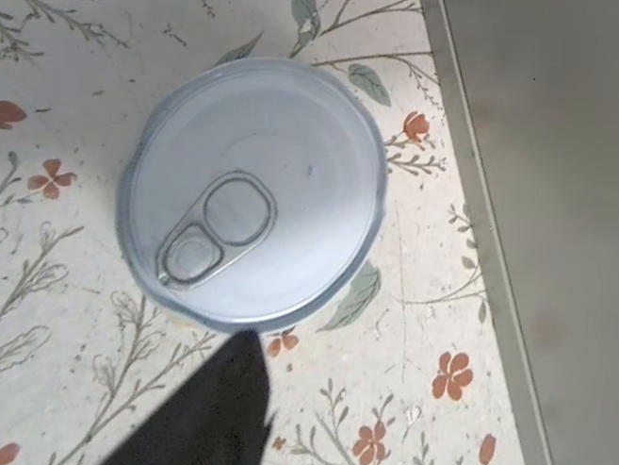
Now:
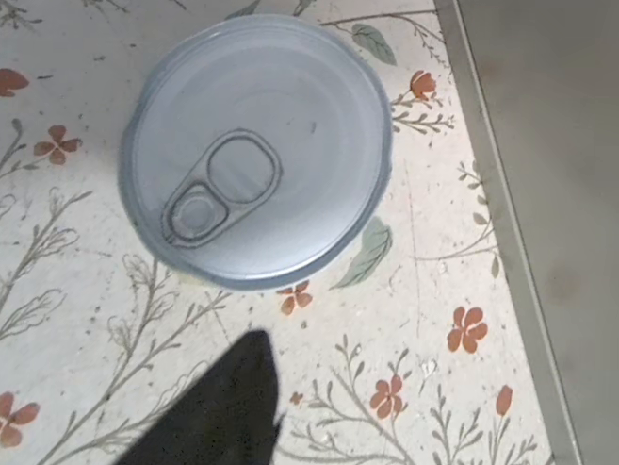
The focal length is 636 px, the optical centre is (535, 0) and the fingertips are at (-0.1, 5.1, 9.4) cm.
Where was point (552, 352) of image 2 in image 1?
[537, 400]
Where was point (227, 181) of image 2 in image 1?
[222, 222]
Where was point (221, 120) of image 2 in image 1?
[219, 161]
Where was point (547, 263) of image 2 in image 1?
[534, 309]
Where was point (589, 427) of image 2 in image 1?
out of view
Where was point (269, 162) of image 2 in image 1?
[265, 204]
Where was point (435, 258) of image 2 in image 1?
[423, 302]
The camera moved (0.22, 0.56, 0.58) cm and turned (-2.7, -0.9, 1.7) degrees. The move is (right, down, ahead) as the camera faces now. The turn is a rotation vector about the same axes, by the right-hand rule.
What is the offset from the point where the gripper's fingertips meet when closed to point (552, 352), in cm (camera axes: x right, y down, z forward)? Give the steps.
Same point in image 1: (537, 400)
Lens distortion: small
With the camera's turn undone = (537, 400) rotated by (2.7, 0.9, -1.7) degrees = (558, 359)
Parallax in y = 359 - 352 = 7 px, too small to triangulate
Depth ≈ 24.9 cm
Right of the camera ≈ 0.6 cm
Down from the camera ≈ 12.9 cm
From the fingertips = (right, down, depth) - fingertips = (0.6, 12.9, 24.9) - (-0.1, 5.1, 9.4) = (0.7, 7.8, 15.5) cm
If I closed now, would that point be between the fingertips? no
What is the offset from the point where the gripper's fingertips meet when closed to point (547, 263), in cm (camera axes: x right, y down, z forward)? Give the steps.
Same point in image 1: (534, 309)
Lens distortion: small, but non-square pixels can throw off triangulation
Depth ≈ 24.1 cm
Right of the camera ≈ 0.4 cm
Down from the camera ≈ 9.3 cm
From the fingertips = (right, down, depth) - fingertips = (0.4, 9.3, 24.1) - (-0.1, 5.1, 9.4) = (0.5, 4.2, 14.7) cm
If I closed now, would that point be between the fingertips? no
